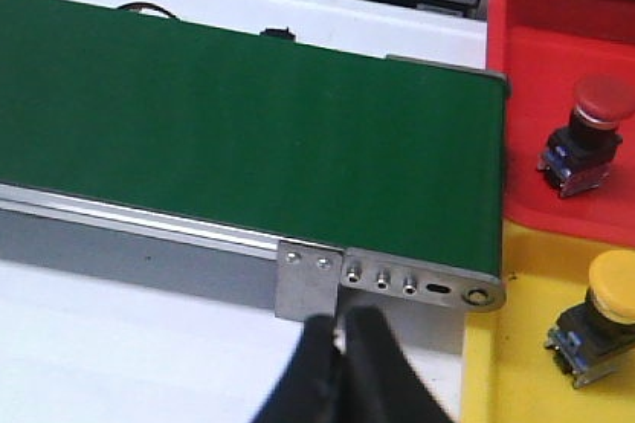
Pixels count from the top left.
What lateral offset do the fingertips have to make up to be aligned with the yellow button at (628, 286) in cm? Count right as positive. +13.2
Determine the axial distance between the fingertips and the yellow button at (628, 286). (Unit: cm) 21.5
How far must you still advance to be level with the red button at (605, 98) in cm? 33.3
